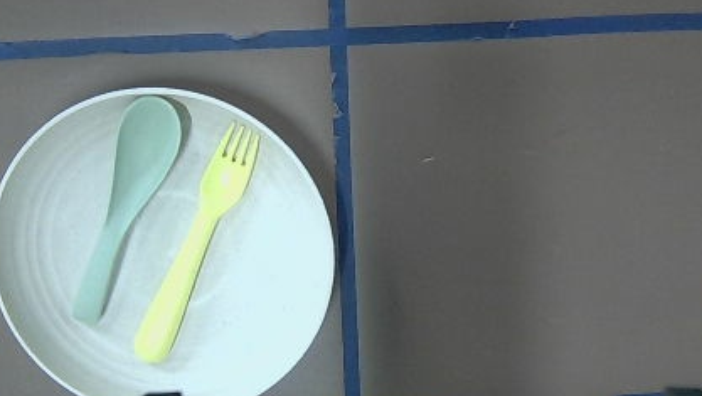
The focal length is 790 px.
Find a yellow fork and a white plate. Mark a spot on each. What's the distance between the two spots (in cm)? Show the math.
Yellow fork: at (233, 162), depth ≈ 45.8 cm
White plate: at (258, 305), depth ≈ 48.6 cm
Gap in the image plane ≈ 8.7 cm
Depth gap = 48.6 - 45.8 = 2.8 cm
Total distance = √(gap in the image plane² + depth gap²) = √(8.7² + 2.8²) = 9.1 cm
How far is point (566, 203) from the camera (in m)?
0.48
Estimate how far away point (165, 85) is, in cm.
45.8
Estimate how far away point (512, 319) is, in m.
0.49
